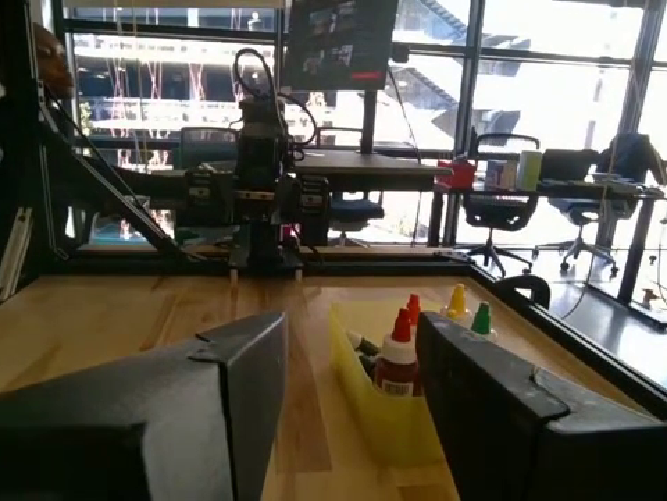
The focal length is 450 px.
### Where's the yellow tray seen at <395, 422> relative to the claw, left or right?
right

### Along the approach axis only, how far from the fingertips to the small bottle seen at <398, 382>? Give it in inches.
roughly 7.3in

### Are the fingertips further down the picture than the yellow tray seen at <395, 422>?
no

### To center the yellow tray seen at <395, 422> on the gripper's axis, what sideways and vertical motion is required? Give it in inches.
1.9in right, 7.1in down

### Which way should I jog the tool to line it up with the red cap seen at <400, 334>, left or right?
right

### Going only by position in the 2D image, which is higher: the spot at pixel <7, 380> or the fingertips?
the fingertips

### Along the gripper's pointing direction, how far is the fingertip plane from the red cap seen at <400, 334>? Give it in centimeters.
roughly 20.1cm

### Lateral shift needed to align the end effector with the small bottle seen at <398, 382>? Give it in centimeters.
5.1cm right

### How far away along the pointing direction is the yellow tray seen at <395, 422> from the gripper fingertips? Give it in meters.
roughly 0.174m

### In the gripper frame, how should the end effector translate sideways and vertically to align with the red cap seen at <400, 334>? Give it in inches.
2.1in right, 4.8in down

